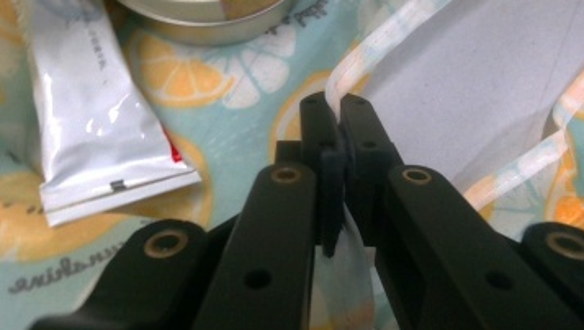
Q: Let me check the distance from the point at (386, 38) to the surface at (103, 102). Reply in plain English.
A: About 3.1 inches.
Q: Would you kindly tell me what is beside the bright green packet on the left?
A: The packet on the left is actually white or silvery, and a round tin-like object is near its upper right.
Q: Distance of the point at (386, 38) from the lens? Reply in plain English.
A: It's about 4.0 inches away.
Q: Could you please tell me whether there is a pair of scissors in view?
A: No, there isn't.
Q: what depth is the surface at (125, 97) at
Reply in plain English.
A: Depth: 3.7 inches.
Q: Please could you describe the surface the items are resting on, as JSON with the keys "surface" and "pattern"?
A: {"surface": "light blue-green printed fabric or covering", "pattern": "citrus slices and lettering"}
